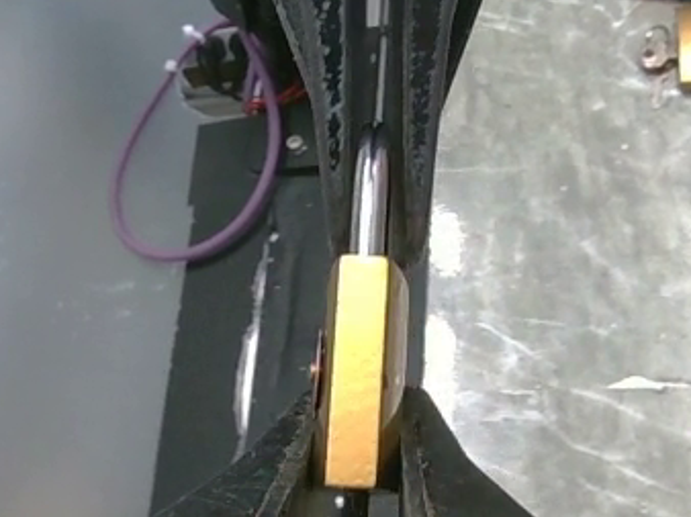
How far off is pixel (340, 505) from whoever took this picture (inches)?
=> Approx. 4.7 in
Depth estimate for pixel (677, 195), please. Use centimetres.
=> Approx. 45.3 cm
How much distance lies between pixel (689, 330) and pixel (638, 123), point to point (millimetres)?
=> Approx. 136 mm
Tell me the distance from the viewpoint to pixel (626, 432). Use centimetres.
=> Approx. 40.3 cm
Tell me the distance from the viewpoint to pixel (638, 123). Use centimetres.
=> Approx. 48.1 cm
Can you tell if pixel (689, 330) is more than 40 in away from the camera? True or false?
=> False
